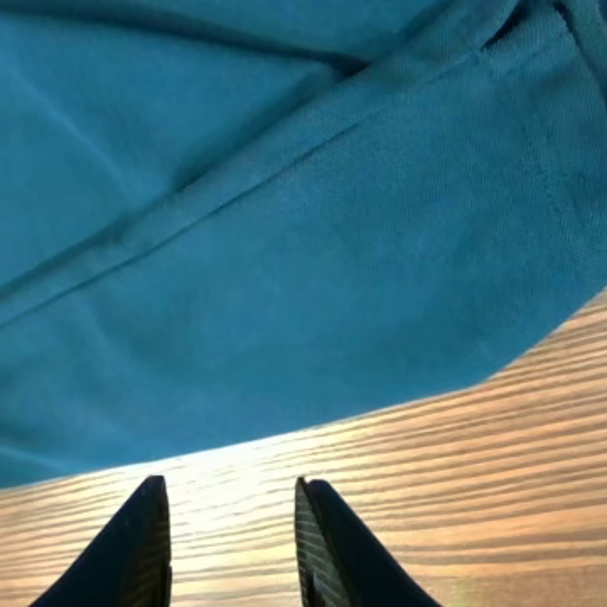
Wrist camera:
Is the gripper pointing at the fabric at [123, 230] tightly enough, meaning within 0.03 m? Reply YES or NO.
NO
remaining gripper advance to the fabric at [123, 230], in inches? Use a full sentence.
The along-axis distance from the fingertips to the fabric at [123, 230] works out to 7.2 in.
